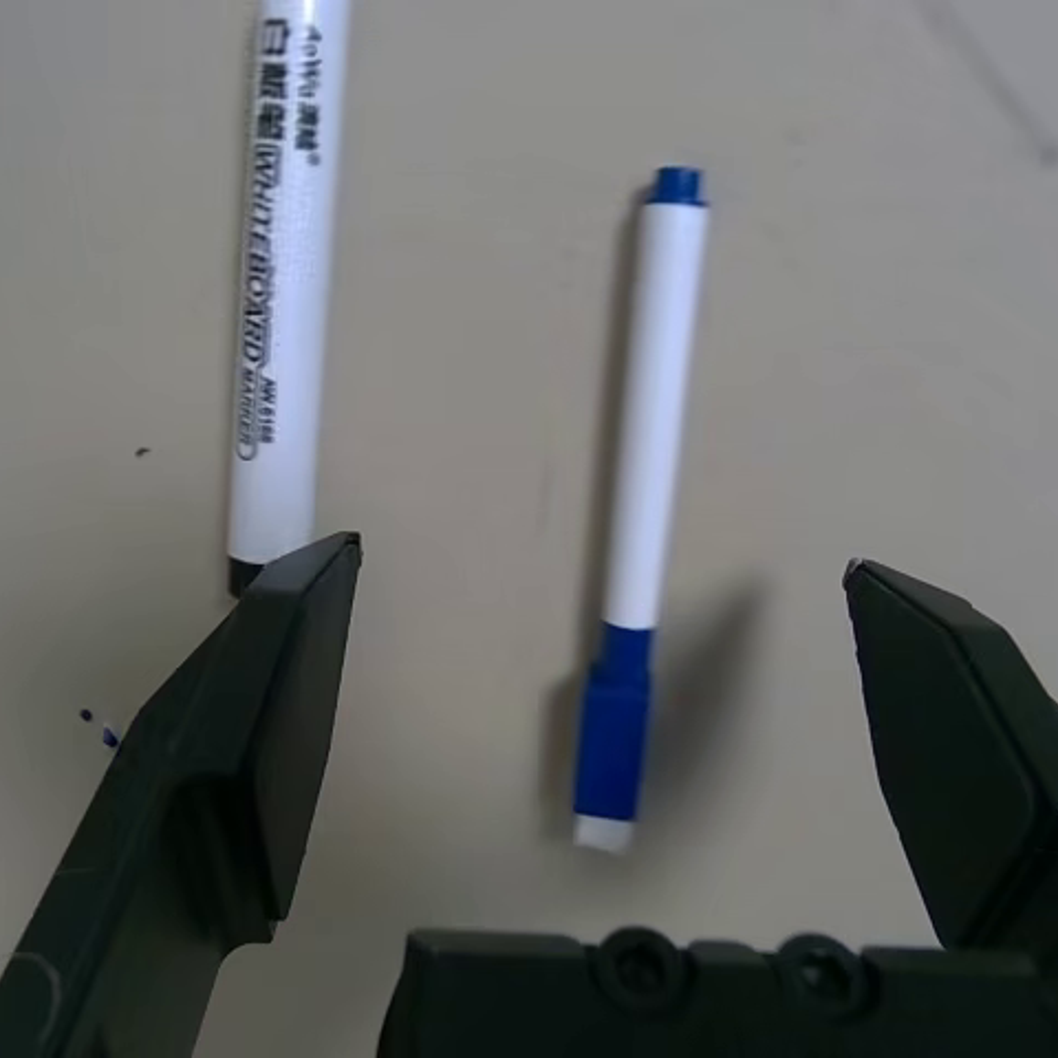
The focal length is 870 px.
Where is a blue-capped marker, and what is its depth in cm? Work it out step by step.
Position in the image: (649, 441)
Endpoints: (599, 850), (678, 167)
Size in pixels = sqrt((678 - 599)**2 + (850 - 167)**2) = 688 px
Physical size ~ 11.4 cm
Depth = focal length * physical size / size in pixels = 870 * 11.4 / 688 = 14.4 cm
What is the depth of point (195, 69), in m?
0.134
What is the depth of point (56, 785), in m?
0.172
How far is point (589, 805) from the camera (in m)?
0.152
